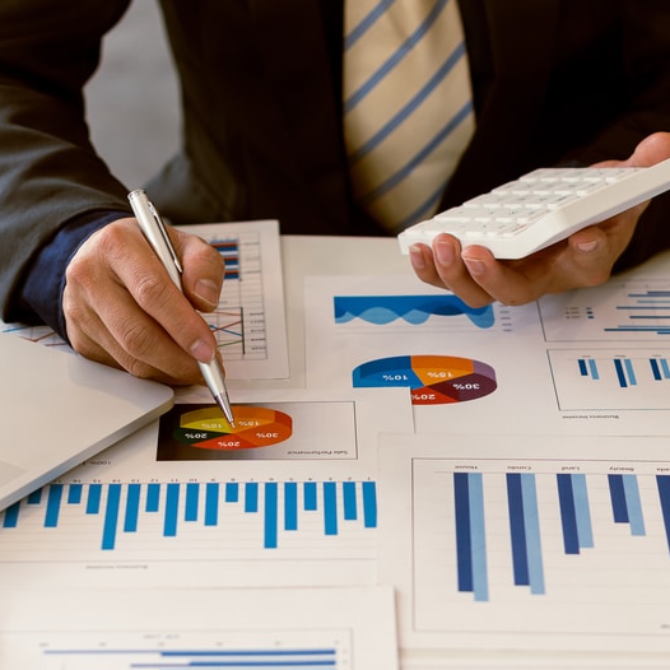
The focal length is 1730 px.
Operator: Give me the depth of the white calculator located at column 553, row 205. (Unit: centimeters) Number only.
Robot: 85.7
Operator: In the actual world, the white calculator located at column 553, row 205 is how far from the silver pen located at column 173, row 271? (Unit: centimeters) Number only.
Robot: 19.1
